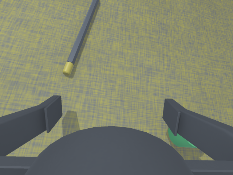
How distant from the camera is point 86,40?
7.71 inches

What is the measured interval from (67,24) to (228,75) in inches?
10.43

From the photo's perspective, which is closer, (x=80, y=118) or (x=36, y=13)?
(x=80, y=118)

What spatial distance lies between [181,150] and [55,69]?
0.180 meters

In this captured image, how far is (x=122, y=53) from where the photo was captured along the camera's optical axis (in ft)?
0.664

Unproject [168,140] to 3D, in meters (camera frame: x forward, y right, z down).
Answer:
(0.172, 0.062, 0.064)

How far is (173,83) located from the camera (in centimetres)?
20.4

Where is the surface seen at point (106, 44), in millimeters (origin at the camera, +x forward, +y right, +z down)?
(201, -15, -59)

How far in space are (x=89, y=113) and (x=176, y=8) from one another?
25.1 centimetres

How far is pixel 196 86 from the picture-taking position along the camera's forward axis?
0.212m

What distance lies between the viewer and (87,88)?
172 millimetres

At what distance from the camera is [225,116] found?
20.5 centimetres

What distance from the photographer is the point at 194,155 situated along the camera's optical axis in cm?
17.3

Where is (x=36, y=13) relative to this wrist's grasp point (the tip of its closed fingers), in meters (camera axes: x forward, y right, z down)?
(0.052, -0.104, -0.118)

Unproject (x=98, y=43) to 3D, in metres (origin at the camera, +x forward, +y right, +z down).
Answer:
(0.199, -0.025, -0.061)

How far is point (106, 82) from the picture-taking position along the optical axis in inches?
7.11

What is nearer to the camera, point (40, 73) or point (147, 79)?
point (40, 73)

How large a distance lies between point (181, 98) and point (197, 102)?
0.025m

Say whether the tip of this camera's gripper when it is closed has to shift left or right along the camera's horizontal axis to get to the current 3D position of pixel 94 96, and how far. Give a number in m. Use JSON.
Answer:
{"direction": "left", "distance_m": 0.022}

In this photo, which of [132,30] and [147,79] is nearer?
[147,79]

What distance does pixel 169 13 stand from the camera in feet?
0.847

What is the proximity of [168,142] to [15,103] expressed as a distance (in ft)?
0.575

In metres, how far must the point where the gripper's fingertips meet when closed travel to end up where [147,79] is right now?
0.079

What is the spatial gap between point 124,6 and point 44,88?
18.2cm
